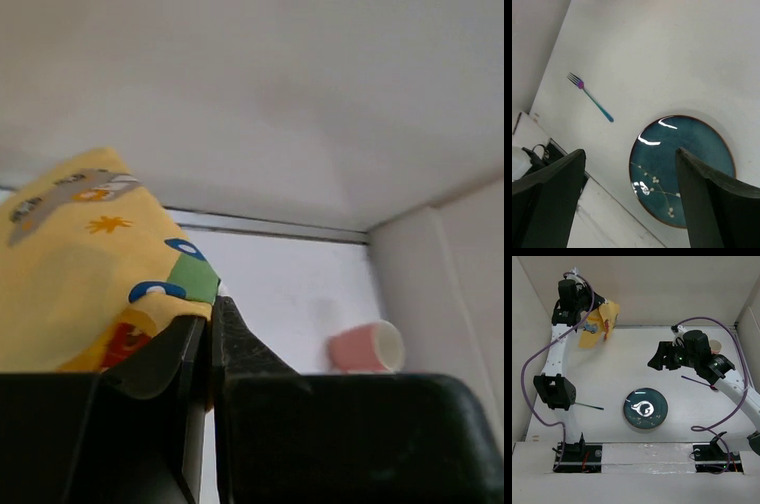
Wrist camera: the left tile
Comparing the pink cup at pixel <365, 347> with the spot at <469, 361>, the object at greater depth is the spot at <469, 361>.
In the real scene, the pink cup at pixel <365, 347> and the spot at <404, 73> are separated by 0.43 m, point to point.
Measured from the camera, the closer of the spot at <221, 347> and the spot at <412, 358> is the spot at <221, 347>.
